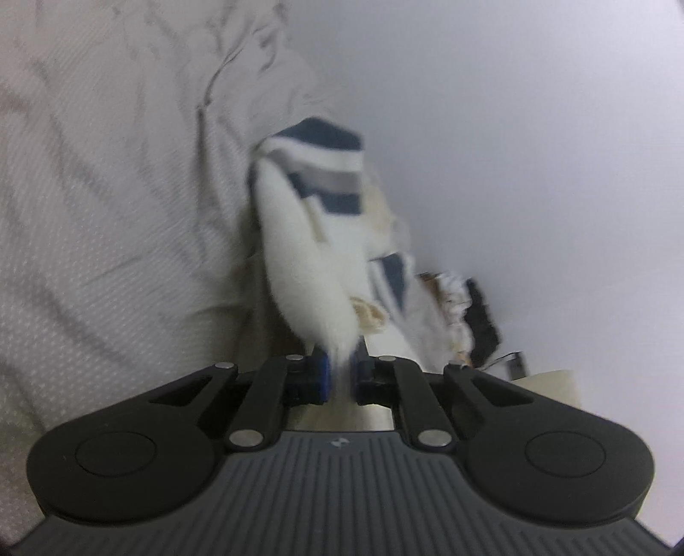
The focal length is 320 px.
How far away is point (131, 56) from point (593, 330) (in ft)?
6.784

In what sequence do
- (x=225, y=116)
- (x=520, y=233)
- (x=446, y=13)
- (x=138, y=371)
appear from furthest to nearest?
(x=520, y=233) → (x=446, y=13) → (x=225, y=116) → (x=138, y=371)

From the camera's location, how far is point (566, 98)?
3.028ft

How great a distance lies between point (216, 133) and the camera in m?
0.288

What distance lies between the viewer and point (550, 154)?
1.060 m

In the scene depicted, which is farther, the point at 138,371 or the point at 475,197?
the point at 475,197

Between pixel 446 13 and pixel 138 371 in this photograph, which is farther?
pixel 446 13

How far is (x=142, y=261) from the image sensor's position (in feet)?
0.686

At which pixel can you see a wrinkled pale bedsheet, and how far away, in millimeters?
[107,192], 189 millimeters

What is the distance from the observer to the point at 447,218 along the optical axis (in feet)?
4.288

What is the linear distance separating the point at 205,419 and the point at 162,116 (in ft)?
0.950

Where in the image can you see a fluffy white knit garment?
(308, 265)

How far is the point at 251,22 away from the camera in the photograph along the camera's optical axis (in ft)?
1.421

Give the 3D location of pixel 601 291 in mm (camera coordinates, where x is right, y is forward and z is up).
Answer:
(1368, 1262, -108)

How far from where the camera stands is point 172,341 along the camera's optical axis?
212 mm

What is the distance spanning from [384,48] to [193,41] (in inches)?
39.54

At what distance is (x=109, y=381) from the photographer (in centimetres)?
15.4

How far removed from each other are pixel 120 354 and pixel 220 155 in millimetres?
206

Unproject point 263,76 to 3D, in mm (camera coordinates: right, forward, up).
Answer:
(-138, 475, 341)
